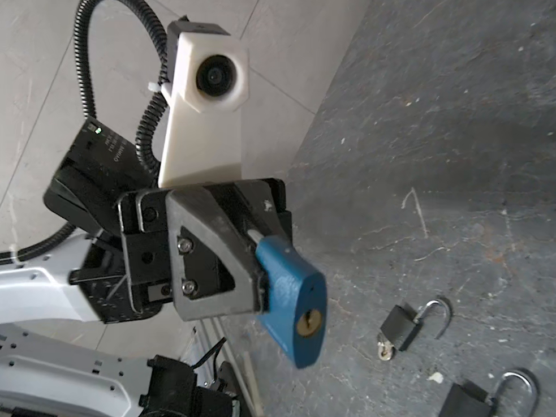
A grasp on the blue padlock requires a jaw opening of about 0.9 inches.
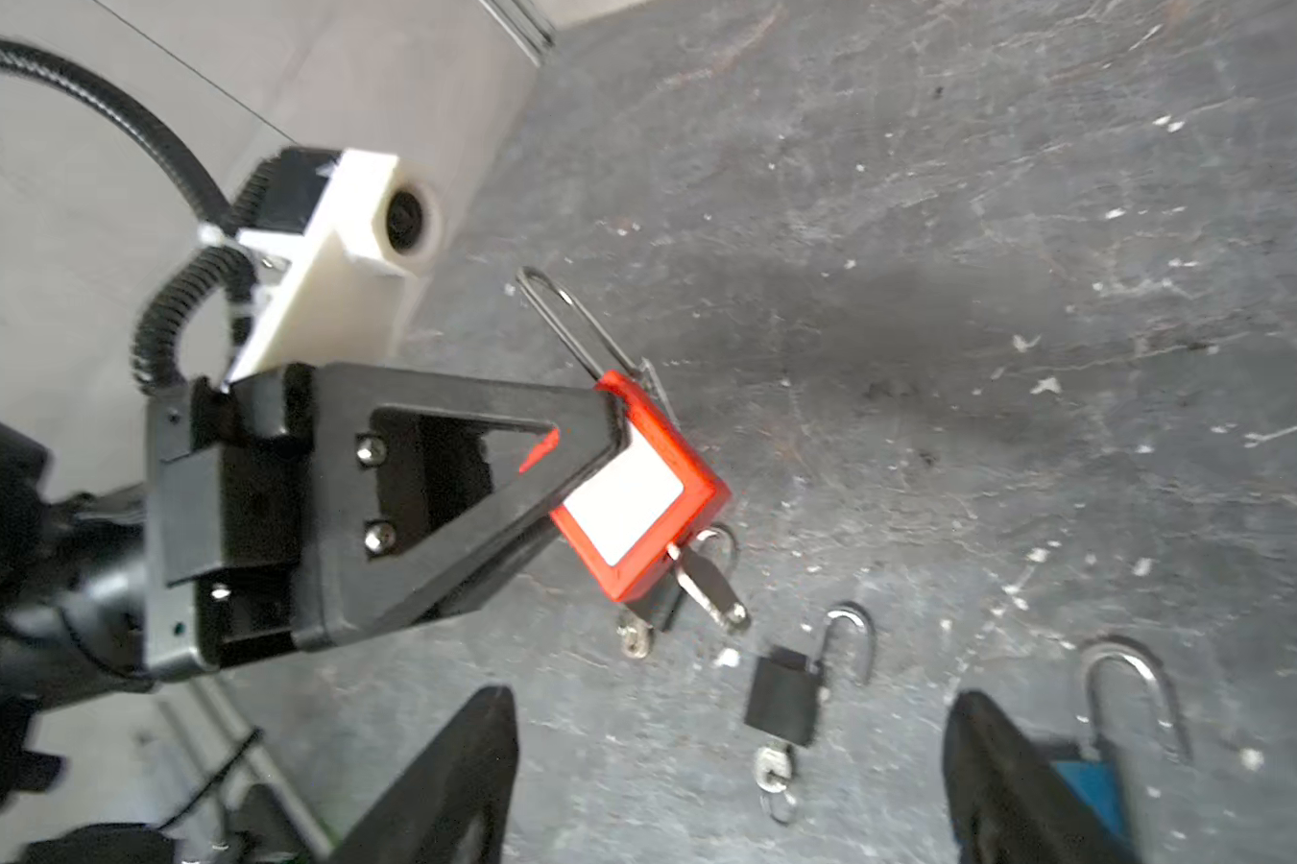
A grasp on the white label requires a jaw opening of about 1.1 inches.
